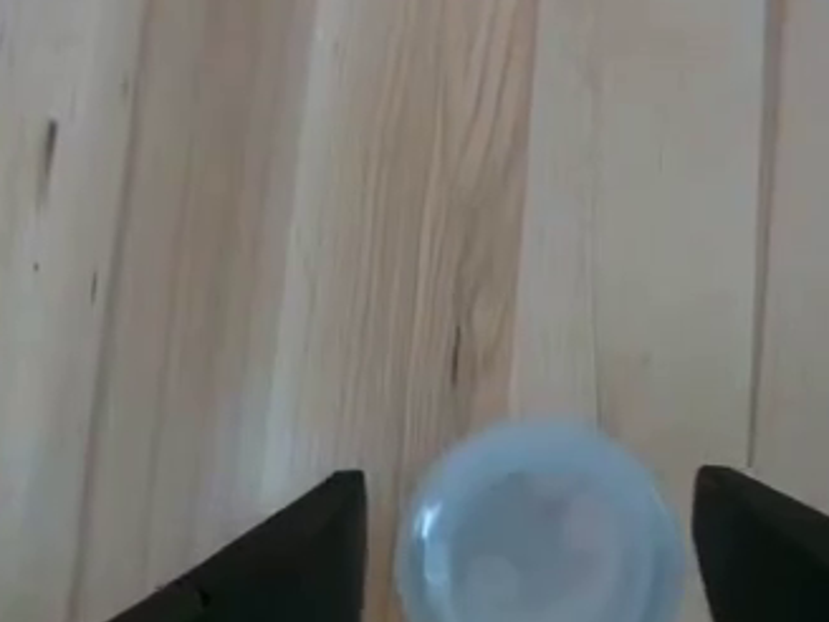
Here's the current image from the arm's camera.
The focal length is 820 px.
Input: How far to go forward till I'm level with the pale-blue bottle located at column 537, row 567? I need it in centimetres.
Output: 2.1cm.
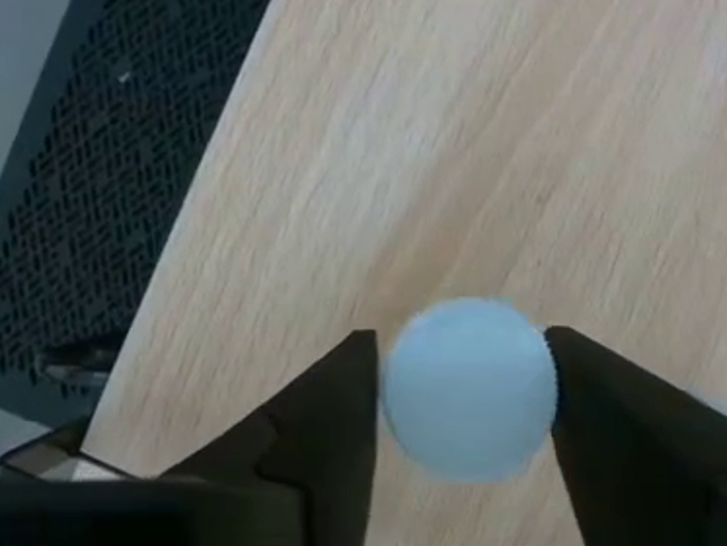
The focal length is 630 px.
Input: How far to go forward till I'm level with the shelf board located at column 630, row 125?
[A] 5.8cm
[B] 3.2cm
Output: [A]
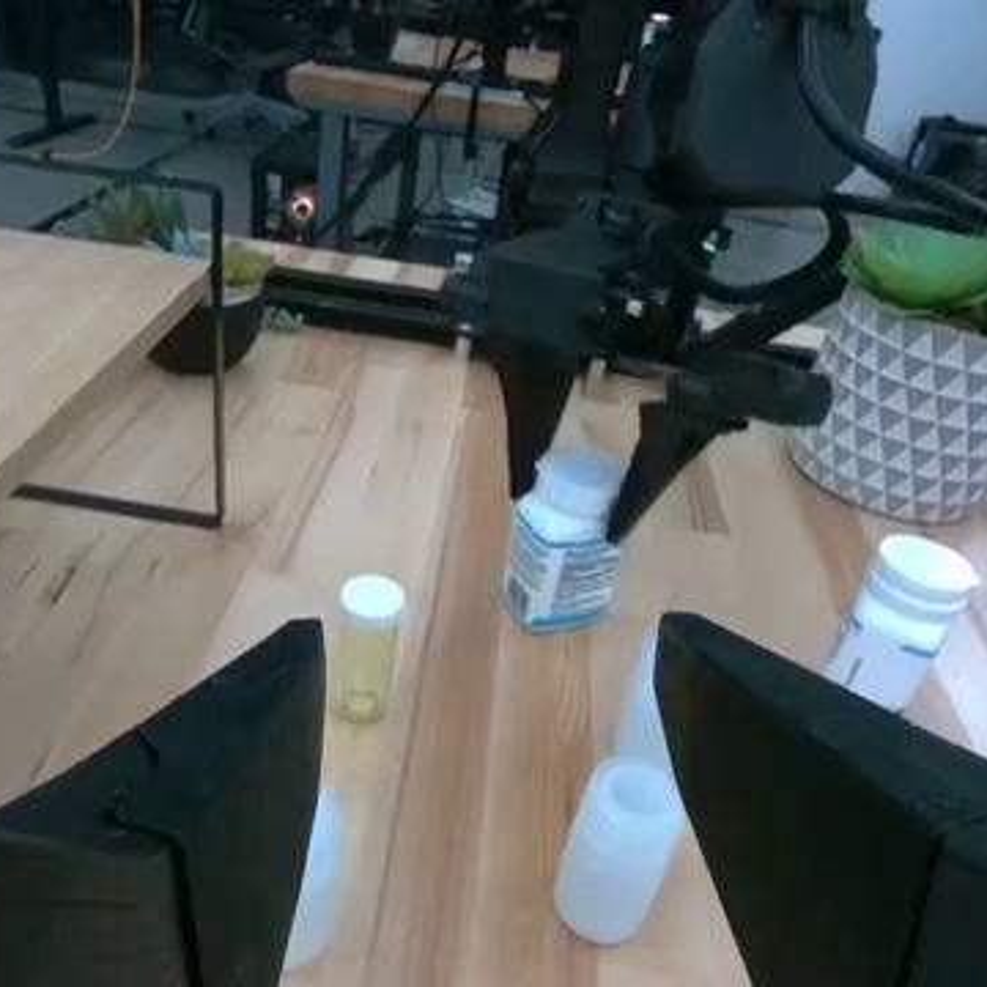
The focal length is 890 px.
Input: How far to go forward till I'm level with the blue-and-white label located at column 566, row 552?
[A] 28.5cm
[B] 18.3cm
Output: [A]
